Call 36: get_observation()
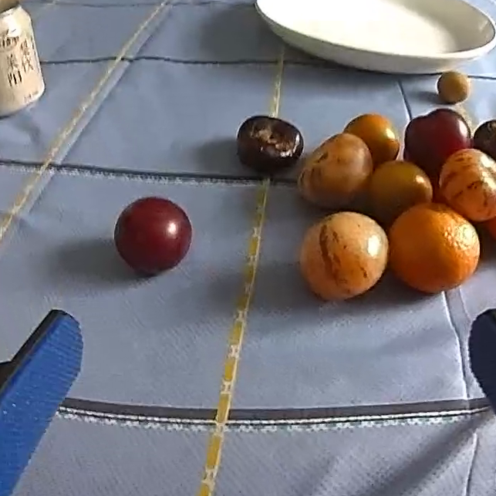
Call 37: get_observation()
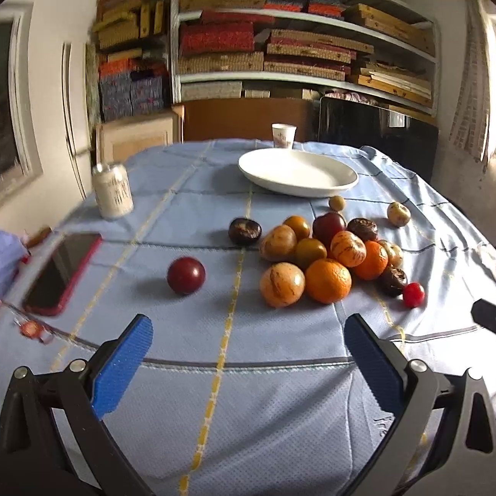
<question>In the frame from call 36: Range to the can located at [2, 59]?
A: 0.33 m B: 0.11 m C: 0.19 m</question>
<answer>A: 0.33 m</answer>
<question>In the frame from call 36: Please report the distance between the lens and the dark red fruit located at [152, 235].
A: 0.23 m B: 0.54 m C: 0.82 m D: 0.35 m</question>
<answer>A: 0.23 m</answer>
